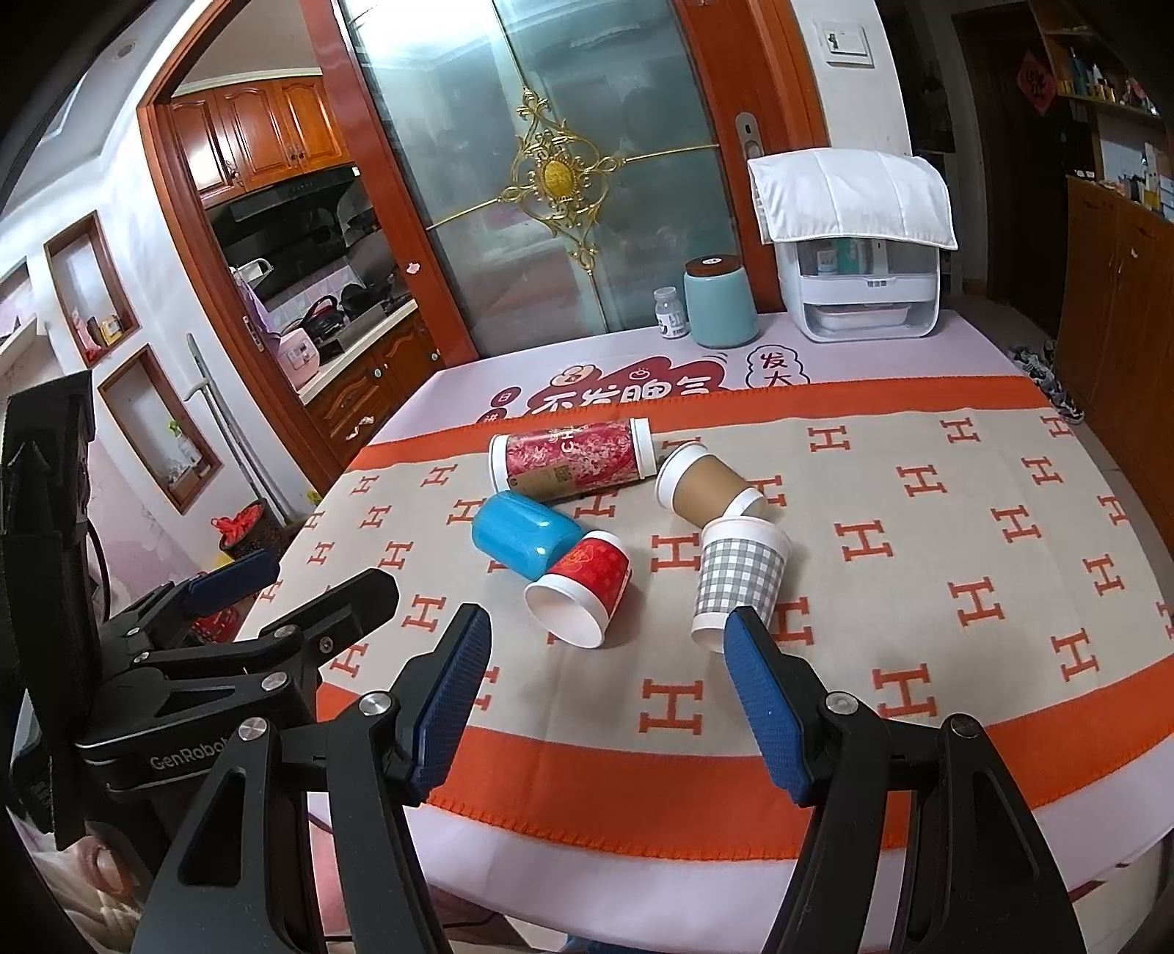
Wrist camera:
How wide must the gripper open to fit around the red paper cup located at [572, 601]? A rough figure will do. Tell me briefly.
I'd say 6 centimeters.

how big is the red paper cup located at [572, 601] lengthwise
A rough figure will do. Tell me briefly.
My estimate is 10 centimeters.

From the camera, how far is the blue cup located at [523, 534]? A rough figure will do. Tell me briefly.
Maybe 41 centimeters.

